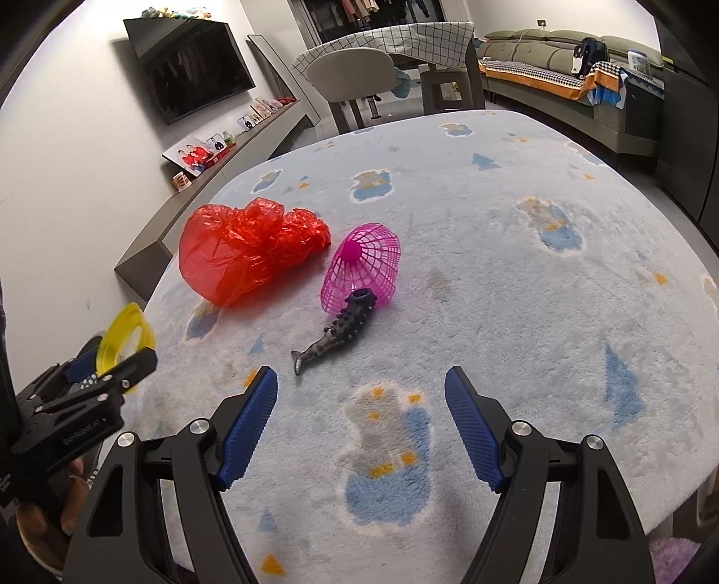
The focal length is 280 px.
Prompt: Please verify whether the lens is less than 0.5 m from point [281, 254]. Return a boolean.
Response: true

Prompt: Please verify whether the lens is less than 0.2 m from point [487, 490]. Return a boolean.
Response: true

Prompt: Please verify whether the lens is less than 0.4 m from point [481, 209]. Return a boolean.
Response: true

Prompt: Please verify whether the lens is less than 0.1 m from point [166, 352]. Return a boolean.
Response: false

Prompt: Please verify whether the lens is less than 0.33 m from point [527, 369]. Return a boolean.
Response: true

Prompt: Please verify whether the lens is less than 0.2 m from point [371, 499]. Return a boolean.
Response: true

